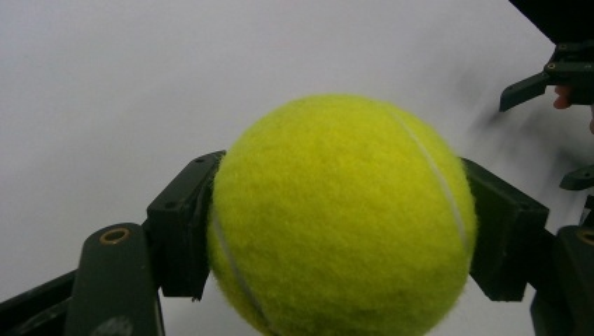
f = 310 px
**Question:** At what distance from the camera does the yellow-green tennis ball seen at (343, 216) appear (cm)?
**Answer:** 5.2 cm

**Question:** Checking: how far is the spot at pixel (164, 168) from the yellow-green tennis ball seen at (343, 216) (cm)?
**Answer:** 17.6 cm

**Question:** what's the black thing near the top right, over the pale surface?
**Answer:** part of another black gripper

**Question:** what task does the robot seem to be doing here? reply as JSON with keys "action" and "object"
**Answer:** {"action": "gripping", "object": "tennis ball"}

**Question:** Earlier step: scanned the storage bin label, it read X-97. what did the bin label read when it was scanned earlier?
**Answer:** X-97

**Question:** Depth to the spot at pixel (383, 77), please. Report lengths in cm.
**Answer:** 28.4 cm

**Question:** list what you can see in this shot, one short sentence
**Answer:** A tennis ball between black gripper fingers, a pale surface behind, and part of another black gripper at the right.

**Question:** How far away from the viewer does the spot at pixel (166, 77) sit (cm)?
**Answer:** 21.8 cm

